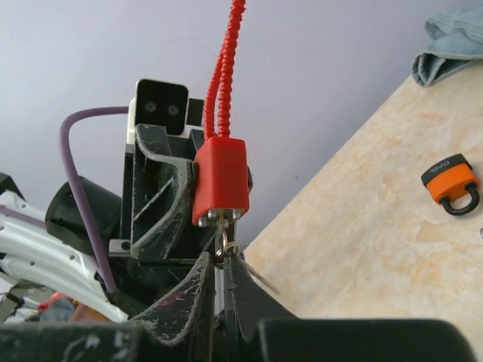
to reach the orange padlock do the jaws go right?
Yes

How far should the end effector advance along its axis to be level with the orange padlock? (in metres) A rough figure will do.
About 0.17 m

